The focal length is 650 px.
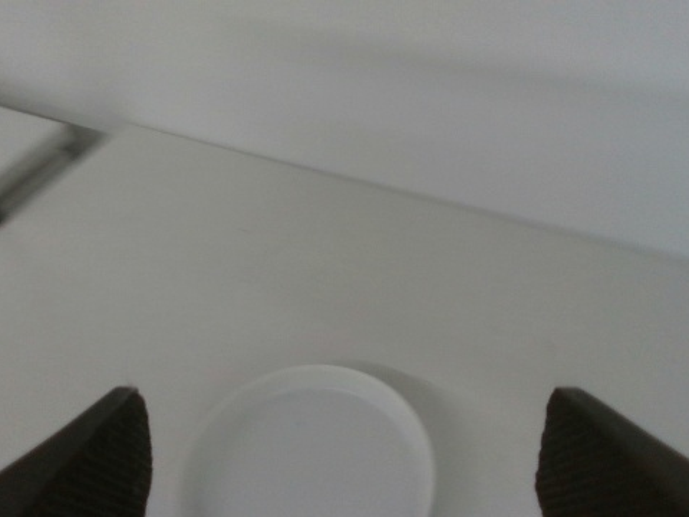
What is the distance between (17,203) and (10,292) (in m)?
0.152

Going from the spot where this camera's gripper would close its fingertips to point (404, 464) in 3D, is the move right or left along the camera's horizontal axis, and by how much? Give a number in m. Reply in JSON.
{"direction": "right", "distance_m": 0.042}

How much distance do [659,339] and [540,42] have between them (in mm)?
247

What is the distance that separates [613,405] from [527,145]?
0.227 metres

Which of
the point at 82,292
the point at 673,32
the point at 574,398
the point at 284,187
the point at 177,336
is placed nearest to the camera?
the point at 574,398

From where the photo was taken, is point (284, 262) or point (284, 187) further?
point (284, 187)

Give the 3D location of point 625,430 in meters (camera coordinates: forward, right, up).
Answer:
(0.100, 0.042, -0.026)

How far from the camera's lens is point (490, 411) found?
0.499 m

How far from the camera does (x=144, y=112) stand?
83.0cm

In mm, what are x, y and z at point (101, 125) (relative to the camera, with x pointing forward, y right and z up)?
(865, -328, 179)

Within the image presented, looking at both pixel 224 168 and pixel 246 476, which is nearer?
pixel 246 476

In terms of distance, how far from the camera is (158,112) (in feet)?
2.667

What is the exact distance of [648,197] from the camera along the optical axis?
55.5 cm

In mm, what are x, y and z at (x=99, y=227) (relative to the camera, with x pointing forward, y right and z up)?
(709, -271, 34)

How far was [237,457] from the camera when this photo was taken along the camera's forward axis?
501mm

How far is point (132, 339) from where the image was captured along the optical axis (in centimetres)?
59.6

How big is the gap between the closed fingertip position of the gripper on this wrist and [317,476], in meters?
0.384

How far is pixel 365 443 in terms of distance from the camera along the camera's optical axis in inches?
19.32

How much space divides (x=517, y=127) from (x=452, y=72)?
73 millimetres

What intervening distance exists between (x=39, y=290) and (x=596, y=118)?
1.803 ft

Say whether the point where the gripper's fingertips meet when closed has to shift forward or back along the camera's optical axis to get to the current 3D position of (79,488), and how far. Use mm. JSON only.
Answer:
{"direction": "back", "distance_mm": 34}

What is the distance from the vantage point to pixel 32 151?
846 mm

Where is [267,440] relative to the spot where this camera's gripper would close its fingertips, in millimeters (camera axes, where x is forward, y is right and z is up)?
(387, -61, -110)

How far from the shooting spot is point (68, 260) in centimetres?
68.3

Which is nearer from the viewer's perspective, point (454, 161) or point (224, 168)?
point (454, 161)

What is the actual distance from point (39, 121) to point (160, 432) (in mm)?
556

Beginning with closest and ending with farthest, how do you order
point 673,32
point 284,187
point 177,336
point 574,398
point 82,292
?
1. point 574,398
2. point 673,32
3. point 177,336
4. point 82,292
5. point 284,187
